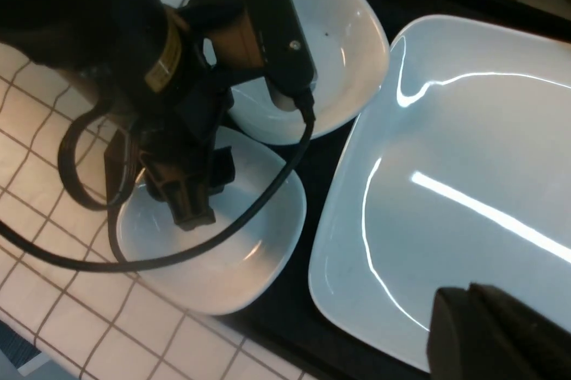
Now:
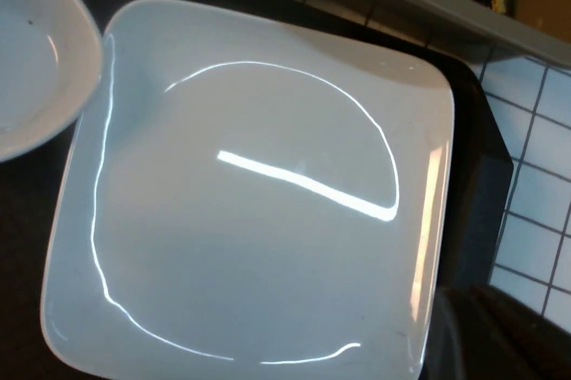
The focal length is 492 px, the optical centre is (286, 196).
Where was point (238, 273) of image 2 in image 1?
[480, 271]
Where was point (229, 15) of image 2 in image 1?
[505, 31]
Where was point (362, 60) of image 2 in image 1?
out of view
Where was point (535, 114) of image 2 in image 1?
out of view
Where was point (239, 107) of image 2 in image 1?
[500, 117]
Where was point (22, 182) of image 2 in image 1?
[303, 163]
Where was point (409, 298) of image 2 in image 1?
out of view
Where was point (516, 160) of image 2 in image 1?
out of view
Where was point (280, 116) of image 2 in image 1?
[542, 129]
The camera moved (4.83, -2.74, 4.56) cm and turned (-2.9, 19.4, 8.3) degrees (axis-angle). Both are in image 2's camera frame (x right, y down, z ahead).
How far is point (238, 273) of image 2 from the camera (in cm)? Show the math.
Same point in image 1: (480, 271)
Lens distortion: small
With the camera's turn undone = (480, 271) rotated by (2.9, -19.4, -8.3) degrees = (310, 226)
Parallax in x = 310 - 238 = 72 px
Pixels from centre = 310 - 286 = 24 px
Depth = (focal length * move right - pixels from centre * move ahead) / parallax = (492 * 4.83 - 24 * 4.56) / 72 = (2376.36 - 109.44) / 72 = 2266.92 / 72 = 31.5 cm
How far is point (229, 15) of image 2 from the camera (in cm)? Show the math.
Same point in image 1: (505, 31)
Lens distortion: small
With the camera's turn undone = (505, 31) rotated by (2.9, -19.4, -8.3) degrees = (303, 0)
Parallax in x = 303 - 229 = 74 px
Pixels from centre = 303 - 286 = 17 px
Depth = (focal length * move right - pixels from centre * move ahead) / parallax = (492 * 4.83 - 17 * 4.56) / 74 = (2376.36 - 77.52) / 74 = 2298.84 / 74 = 31.1 cm
